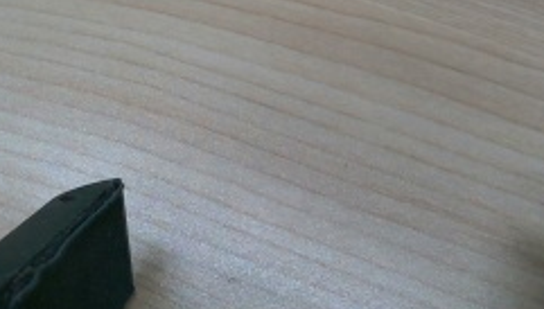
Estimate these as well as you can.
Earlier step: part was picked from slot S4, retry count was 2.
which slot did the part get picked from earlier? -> The part was picked from slot S4.
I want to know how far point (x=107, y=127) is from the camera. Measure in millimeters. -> about 122 mm
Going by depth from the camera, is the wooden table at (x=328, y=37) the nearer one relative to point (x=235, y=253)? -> no
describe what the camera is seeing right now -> A close view of a pale surface with wood grain, with a dark angular piece poking in at one edge and nothing else clearly on it.
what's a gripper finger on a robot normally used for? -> Grasping and holding objects
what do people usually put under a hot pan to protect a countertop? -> A trivet
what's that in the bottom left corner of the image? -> It's a dark, angular piece that looks like a gripper finger.
